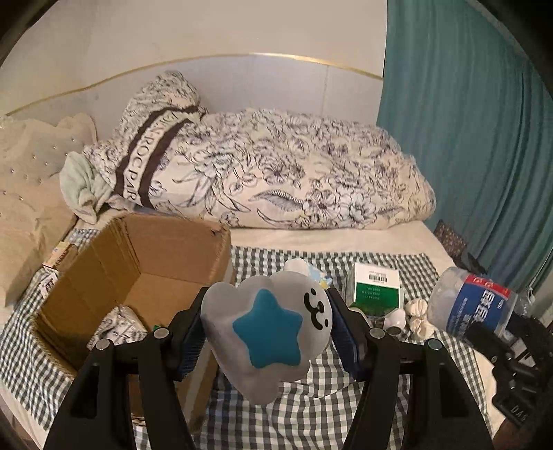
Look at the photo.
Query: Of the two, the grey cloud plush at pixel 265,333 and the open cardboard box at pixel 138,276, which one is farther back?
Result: The open cardboard box is further away.
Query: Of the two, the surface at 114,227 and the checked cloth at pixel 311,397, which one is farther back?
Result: The surface at 114,227 is further away.
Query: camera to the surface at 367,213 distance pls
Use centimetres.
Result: 56.4 centimetres from the camera.
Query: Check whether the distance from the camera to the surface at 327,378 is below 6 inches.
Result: no
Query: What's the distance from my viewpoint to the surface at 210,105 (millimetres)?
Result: 1041 millimetres or so.
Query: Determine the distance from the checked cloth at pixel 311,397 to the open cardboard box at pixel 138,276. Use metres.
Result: It's about 0.401 metres.
